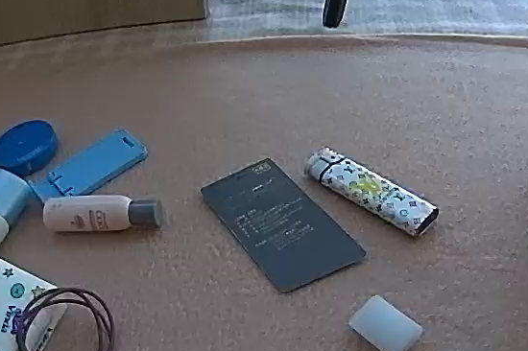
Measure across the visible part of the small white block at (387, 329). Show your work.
Physical size ≈ 3.2 cm
Edge pixels: (358, 307), (412, 348)
Size in pixels = √((412 - 358)² + (348 - 307)²) = 68 px
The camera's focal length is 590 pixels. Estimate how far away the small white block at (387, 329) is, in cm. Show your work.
Depth = focal length · physical size / size in pixels = 590 · 3.2 / 68 = 27.8 cm
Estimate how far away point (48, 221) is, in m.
0.332
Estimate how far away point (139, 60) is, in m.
0.461
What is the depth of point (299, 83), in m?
0.420
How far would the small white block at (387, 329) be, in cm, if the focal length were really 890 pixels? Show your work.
Depth = focal length · physical size / size in pixels = 890 · 3.2 / 68 = 41.9 cm
